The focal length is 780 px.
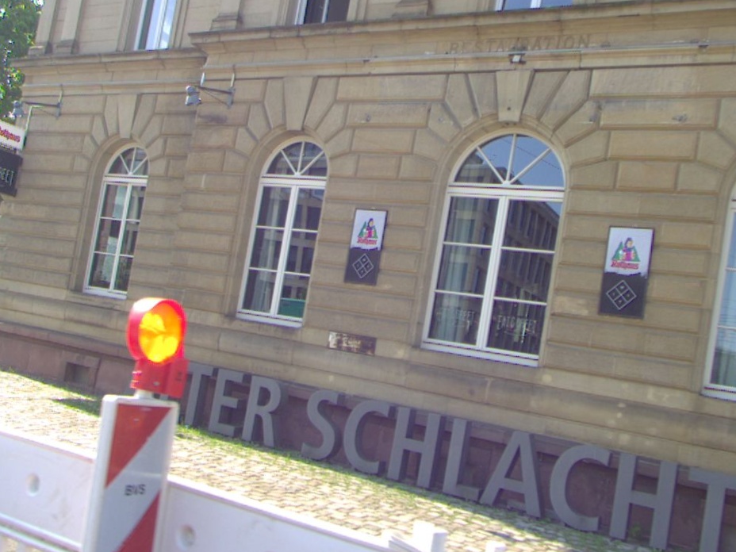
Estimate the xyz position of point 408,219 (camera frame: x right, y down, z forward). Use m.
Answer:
(0.53, -0.72, 10.50)

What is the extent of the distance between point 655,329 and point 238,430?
18.2ft

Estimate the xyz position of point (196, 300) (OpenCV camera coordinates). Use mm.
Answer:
(-2663, 357, 12019)

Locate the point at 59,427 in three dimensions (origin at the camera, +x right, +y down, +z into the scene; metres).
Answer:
(-3.82, 1.80, 9.50)

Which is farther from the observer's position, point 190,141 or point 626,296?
point 190,141

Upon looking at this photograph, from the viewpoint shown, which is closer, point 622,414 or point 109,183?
point 622,414

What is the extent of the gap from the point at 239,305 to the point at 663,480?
6.58 metres

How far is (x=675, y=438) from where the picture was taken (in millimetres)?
8534

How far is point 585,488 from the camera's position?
881cm

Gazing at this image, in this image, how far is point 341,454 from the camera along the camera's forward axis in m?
10.3

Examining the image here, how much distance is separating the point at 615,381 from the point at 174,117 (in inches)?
341

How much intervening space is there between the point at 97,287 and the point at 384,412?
731 centimetres

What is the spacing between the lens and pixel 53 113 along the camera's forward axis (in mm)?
15199

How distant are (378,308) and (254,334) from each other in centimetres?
208

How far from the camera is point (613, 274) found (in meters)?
9.10

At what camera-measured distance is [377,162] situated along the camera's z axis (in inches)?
430

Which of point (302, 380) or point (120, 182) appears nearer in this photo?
point (302, 380)

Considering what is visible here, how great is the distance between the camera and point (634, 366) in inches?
348

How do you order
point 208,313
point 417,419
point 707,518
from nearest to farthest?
point 707,518 → point 417,419 → point 208,313

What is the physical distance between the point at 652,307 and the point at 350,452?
3.96 m

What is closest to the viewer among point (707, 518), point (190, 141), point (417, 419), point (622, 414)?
point (707, 518)

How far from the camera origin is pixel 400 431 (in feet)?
31.0

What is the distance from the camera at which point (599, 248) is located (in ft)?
30.4
